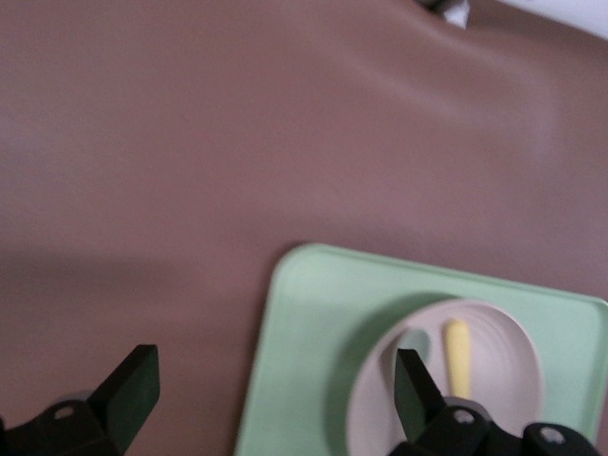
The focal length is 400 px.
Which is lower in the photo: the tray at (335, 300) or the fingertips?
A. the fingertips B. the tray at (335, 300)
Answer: A
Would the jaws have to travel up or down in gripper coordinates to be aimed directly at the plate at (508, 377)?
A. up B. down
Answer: B
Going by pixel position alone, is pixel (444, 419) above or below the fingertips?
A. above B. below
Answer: B
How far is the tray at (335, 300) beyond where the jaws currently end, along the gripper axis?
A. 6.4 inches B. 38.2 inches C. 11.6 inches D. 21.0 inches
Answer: A
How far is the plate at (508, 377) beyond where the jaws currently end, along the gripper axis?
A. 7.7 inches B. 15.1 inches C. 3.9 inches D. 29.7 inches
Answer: A
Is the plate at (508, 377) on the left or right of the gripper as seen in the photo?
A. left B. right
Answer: B
